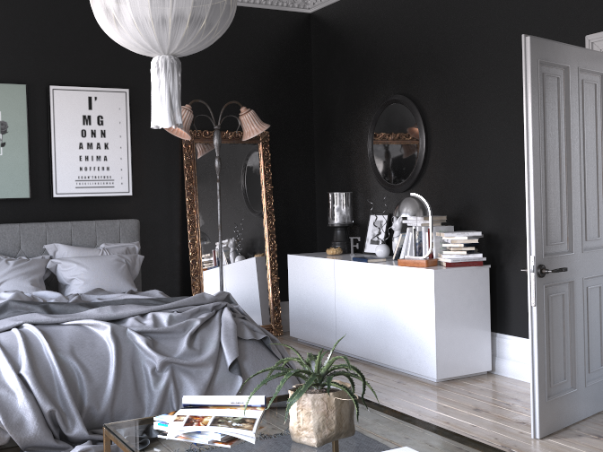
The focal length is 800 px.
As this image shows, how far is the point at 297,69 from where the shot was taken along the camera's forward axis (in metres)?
8.78

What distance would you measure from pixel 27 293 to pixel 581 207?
4.16m

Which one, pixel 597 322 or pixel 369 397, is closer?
pixel 597 322

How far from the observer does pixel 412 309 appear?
20.7 feet

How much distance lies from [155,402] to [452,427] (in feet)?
6.14

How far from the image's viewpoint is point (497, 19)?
246 inches

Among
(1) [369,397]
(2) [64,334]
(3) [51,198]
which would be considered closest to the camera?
(2) [64,334]

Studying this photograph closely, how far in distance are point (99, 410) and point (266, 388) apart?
3.63 feet

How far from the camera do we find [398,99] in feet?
24.1

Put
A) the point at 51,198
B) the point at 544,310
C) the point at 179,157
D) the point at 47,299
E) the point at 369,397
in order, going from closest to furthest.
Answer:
1. the point at 544,310
2. the point at 369,397
3. the point at 47,299
4. the point at 51,198
5. the point at 179,157

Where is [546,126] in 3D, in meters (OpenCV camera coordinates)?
(1.47, -0.60, 4.75)

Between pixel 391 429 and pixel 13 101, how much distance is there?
5.55 metres

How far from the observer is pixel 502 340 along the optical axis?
6.35m

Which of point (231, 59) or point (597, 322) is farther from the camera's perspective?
point (231, 59)

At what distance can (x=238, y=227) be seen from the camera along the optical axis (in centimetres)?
835

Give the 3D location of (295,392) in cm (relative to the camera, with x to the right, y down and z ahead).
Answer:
(-2, 60, 286)

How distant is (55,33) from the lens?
7524 millimetres

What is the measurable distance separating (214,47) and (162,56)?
166 inches

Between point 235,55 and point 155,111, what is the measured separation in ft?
14.3

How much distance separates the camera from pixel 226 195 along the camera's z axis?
8.31 meters

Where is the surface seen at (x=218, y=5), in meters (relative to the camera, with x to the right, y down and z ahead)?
(-0.43, -1.13, 4.06)

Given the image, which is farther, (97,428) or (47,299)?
(47,299)

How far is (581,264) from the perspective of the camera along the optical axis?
16.5 ft
